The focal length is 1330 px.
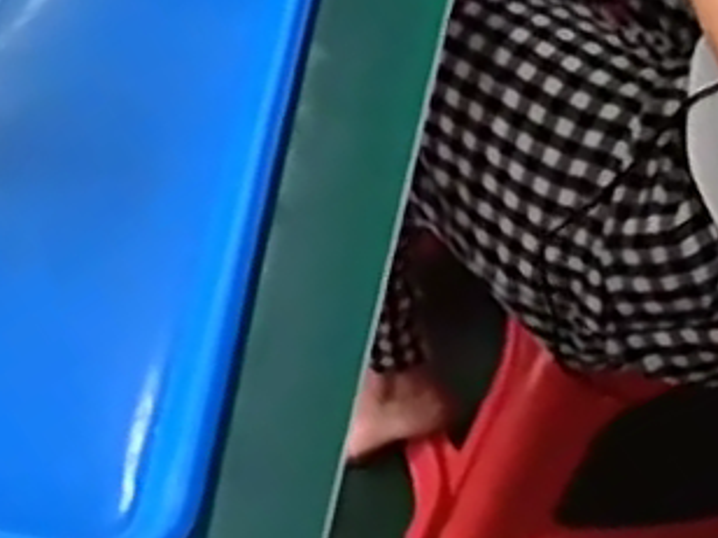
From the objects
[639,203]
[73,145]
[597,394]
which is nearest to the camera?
[73,145]

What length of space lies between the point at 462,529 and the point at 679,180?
0.513m

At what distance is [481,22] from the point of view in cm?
87.4

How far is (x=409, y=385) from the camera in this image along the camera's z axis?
1.138 m

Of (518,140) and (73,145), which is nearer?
(73,145)

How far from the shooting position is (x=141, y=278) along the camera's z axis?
0.482 m

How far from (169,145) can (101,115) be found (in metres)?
0.032

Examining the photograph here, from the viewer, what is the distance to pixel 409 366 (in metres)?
1.130

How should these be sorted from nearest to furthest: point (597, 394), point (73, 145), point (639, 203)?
1. point (73, 145)
2. point (639, 203)
3. point (597, 394)

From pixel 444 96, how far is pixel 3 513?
0.524m

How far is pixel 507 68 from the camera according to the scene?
0.850m

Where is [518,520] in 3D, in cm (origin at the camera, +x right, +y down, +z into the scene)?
(13.6, 21.6, 114.1)

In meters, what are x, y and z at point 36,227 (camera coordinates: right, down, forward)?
(-0.122, -0.016, 0.499)

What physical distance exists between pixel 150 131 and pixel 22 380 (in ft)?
0.383

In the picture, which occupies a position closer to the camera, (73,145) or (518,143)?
(73,145)

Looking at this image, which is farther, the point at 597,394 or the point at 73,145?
the point at 597,394

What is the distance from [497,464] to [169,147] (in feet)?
2.152

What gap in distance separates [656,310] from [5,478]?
48.1cm

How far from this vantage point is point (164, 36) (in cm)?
54.4

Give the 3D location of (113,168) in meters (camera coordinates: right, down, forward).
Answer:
(-0.095, -0.039, 0.512)

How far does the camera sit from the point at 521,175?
2.785 feet

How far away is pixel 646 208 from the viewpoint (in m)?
0.784

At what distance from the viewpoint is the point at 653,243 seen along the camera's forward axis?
0.774 metres
